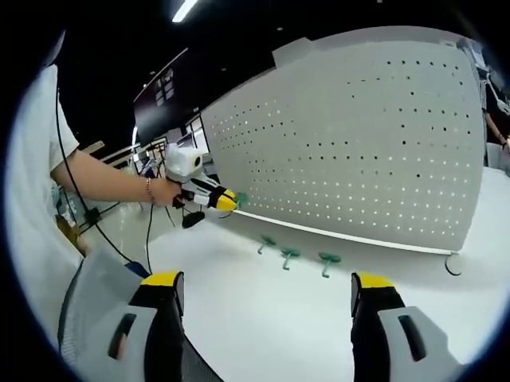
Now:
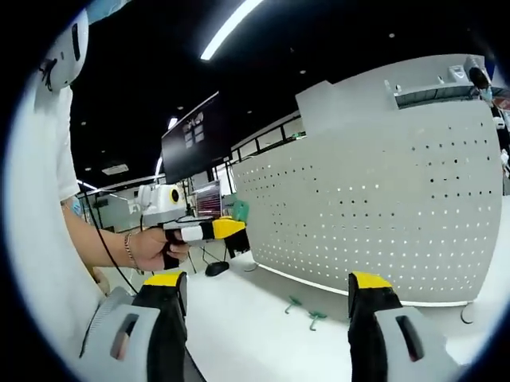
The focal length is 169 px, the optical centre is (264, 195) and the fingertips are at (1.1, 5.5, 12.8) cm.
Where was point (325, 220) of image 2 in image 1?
[303, 165]
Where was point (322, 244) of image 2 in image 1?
[300, 190]
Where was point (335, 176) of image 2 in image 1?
[310, 119]
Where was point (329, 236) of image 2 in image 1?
[308, 181]
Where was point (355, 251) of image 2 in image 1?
[335, 197]
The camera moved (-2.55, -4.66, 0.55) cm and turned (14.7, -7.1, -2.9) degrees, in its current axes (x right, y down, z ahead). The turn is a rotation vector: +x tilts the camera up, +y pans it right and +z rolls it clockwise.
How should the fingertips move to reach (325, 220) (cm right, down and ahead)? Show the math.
In image 1: (303, 165)
Lens distortion: too large to triangulate
Depth ≈ 34.0 cm
Right of the camera ≈ 12.9 cm
Down from the camera ≈ 5.3 cm
From the fingertips = (right, down, depth) - fingertips = (12.9, 5.3, 34.0) - (1.1, 5.5, 12.8) = (11.8, -0.2, 21.2) cm
Between the fingers? no
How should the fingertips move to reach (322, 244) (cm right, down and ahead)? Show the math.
In image 1: (300, 190)
Lens distortion: too large to triangulate
Depth ≈ 35.7 cm
Right of the camera ≈ 13.0 cm
Down from the camera ≈ 11.2 cm
From the fingertips = (right, down, depth) - fingertips = (13.0, 11.2, 35.7) - (1.1, 5.5, 12.8) = (11.9, 5.7, 22.9) cm
Between the fingers? no
